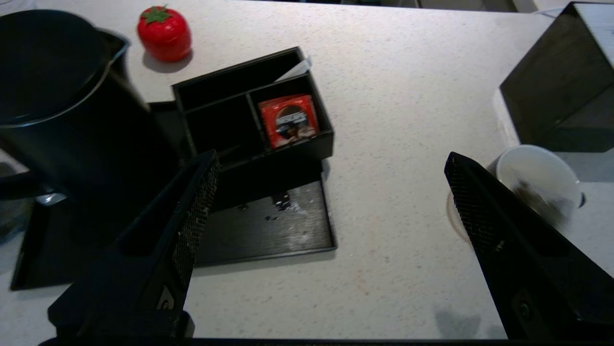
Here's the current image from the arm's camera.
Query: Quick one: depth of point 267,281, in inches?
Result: 14.6 inches.
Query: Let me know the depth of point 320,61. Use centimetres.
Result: 52.5 centimetres.
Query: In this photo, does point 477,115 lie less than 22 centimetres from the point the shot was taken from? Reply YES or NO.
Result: NO.
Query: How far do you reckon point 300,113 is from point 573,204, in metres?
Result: 0.321 metres.
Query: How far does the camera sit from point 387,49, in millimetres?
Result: 546 millimetres.
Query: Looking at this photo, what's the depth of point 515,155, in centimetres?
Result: 35.2 centimetres.
